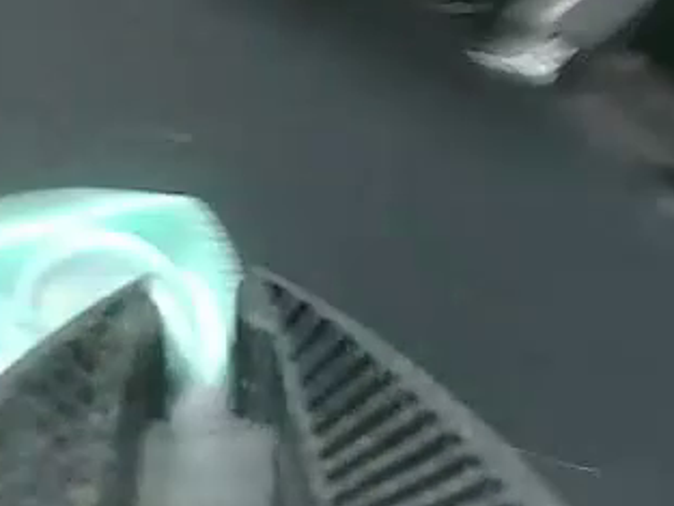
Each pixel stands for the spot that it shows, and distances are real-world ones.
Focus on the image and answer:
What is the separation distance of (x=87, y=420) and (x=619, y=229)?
1.367ft

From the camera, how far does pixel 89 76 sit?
43.7 centimetres

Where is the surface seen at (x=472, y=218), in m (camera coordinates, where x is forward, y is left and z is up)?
(0.460, -0.063, 0.016)

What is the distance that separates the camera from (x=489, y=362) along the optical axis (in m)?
0.417

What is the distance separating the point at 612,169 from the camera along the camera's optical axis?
0.510 meters

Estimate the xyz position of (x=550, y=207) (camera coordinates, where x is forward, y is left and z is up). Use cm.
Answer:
(47.9, -10.3, 2.2)

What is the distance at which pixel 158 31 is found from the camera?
1.530 feet

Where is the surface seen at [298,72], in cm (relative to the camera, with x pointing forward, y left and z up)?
(48.1, 1.9, 9.0)

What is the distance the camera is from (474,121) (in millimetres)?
499

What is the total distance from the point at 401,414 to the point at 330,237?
324mm

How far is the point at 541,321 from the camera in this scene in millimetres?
437

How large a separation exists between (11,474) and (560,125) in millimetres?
458

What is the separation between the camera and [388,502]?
0.096m

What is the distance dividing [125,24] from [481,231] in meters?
0.197

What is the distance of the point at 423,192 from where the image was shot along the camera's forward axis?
1.509 feet

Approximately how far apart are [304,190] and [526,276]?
10.8cm

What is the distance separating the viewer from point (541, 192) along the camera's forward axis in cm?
48.4

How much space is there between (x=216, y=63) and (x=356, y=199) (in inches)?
3.84
